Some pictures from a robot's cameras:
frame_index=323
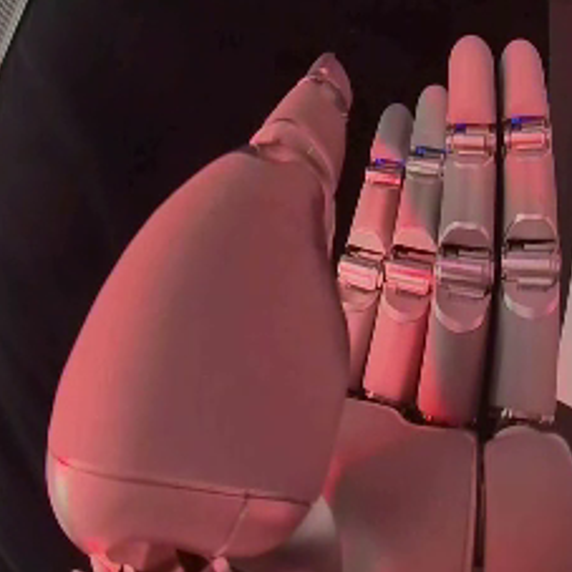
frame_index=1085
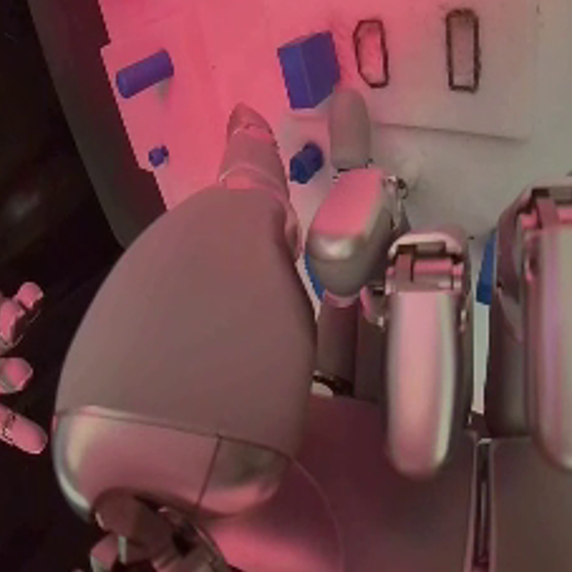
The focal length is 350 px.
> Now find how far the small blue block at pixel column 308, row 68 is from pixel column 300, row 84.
My estimate is 0.5 cm.
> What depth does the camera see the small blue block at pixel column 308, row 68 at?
The camera is 11.6 cm from the small blue block at pixel column 308, row 68.
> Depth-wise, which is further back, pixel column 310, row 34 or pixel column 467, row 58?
Pixel column 310, row 34, it's more distant.
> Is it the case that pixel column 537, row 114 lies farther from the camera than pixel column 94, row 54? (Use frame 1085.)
Nope.
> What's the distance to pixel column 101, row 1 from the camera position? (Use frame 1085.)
It's about 22.7 cm away.
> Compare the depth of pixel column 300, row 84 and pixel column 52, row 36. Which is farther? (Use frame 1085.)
Pixel column 52, row 36 is the more distant one.
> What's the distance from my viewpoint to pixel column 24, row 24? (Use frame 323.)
Its depth is about 88.7 cm.
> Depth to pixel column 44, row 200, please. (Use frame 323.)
78.9 cm or so.
